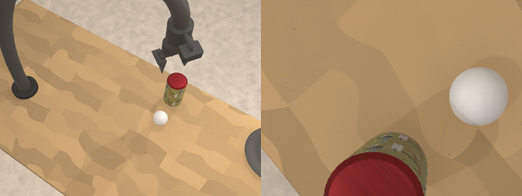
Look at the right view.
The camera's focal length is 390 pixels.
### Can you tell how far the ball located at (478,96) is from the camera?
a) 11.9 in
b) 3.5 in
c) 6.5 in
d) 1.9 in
a)

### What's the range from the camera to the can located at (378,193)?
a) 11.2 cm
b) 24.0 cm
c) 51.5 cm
b)

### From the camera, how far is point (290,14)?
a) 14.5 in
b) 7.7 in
a)

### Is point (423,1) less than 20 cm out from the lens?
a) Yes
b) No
b)

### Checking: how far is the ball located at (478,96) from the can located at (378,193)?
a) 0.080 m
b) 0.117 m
b)

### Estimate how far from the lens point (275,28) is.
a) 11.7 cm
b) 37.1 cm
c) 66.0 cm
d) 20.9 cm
b)

